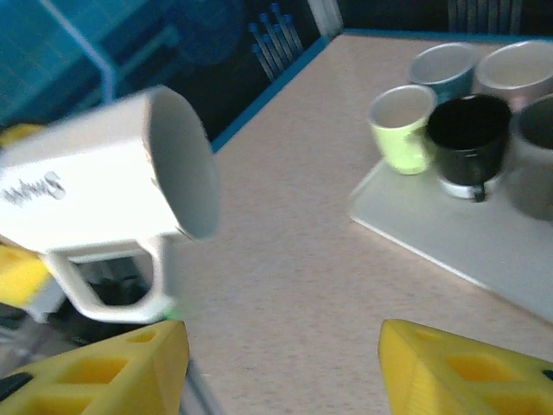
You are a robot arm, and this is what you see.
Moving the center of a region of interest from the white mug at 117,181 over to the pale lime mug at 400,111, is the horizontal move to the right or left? right
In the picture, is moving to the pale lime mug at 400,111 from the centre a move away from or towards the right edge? towards
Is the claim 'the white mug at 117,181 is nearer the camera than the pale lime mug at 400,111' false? no
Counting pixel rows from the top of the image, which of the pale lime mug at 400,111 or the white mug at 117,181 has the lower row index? the pale lime mug
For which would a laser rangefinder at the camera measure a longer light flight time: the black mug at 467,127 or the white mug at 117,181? the black mug
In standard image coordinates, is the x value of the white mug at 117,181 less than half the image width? yes
